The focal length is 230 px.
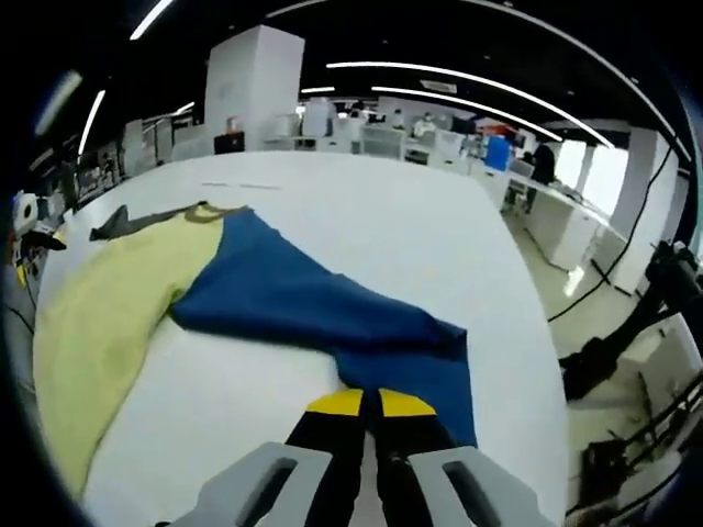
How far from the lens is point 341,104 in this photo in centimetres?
405.7

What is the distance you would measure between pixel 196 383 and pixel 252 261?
12.9 cm

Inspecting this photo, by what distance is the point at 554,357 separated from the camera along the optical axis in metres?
0.15

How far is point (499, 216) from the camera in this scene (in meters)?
0.43

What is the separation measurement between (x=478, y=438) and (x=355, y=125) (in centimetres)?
256.3

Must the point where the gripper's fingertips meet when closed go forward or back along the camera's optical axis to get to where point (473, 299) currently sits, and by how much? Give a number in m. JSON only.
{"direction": "forward", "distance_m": 0.073}

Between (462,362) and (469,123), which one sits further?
(469,123)

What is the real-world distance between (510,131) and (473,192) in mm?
4853

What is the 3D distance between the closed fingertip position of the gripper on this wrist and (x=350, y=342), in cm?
3.1

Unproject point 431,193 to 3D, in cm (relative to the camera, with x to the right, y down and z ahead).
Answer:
(15.1, -19.7, 48.1)

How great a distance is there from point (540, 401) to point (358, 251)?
220 millimetres

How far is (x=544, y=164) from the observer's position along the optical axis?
8.650 feet

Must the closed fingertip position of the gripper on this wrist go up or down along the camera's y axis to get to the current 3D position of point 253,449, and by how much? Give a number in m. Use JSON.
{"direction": "down", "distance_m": 0.031}

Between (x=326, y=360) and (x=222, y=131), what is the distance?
135.88 inches

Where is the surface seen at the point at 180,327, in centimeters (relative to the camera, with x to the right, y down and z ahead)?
(-14.2, 3.6, 13.8)

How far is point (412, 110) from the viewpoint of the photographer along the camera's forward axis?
15.916ft

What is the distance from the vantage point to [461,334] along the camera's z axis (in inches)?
5.97

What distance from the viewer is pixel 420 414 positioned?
0.266 ft

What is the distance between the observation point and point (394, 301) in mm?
159

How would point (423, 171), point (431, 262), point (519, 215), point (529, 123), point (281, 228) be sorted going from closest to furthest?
1. point (431, 262)
2. point (281, 228)
3. point (423, 171)
4. point (519, 215)
5. point (529, 123)

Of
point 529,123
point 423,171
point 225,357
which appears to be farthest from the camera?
point 529,123

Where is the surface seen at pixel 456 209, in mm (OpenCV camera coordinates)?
(180, -141, 415)

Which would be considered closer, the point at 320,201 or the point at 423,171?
the point at 320,201

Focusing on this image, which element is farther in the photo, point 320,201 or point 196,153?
point 196,153

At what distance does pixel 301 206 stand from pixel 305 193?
7.2 centimetres

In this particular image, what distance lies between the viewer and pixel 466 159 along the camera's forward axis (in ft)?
6.01

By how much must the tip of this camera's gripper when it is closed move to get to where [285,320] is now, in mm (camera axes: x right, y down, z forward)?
(-64, -30, 21)
